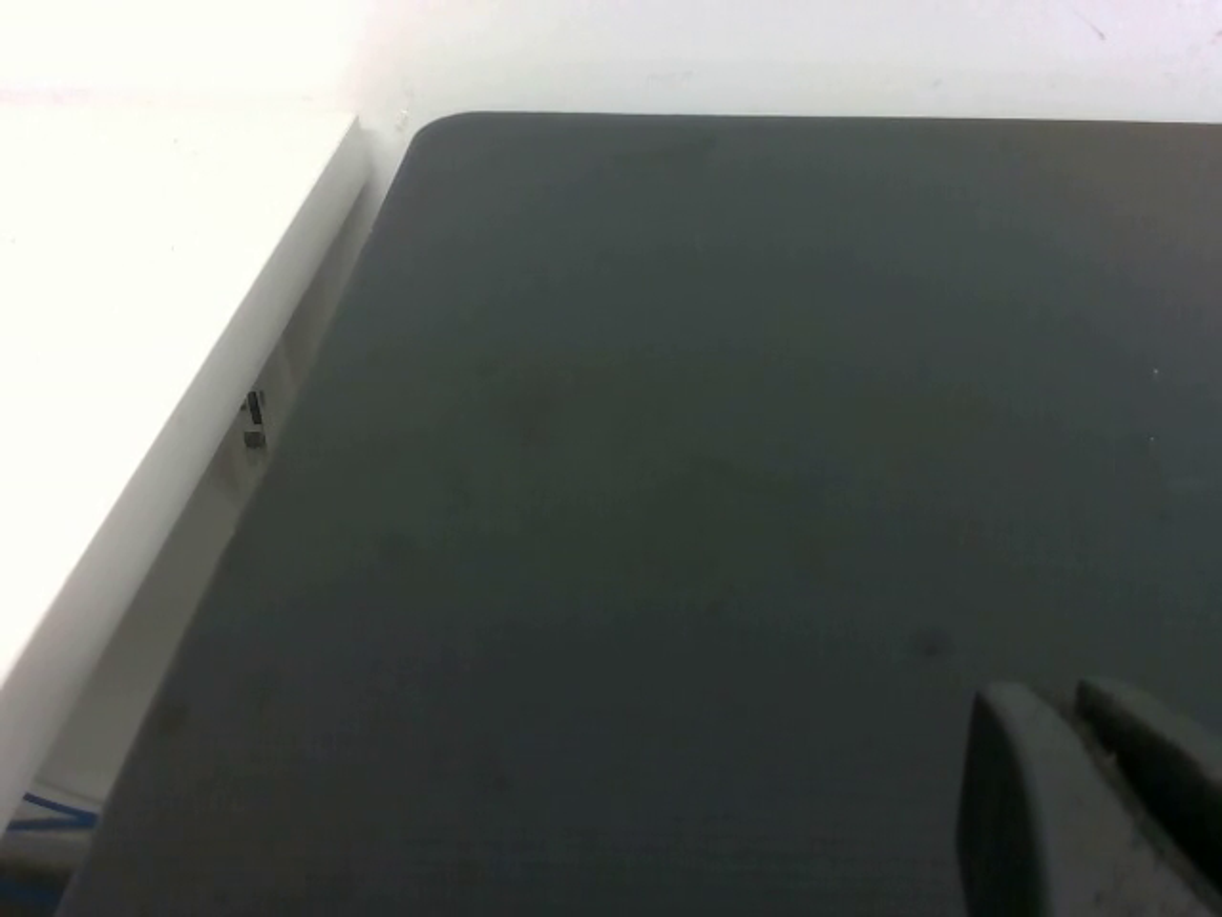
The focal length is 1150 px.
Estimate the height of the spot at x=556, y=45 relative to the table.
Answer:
~0.025m
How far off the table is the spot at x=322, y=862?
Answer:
~0.000m
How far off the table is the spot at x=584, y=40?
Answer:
~0.027m
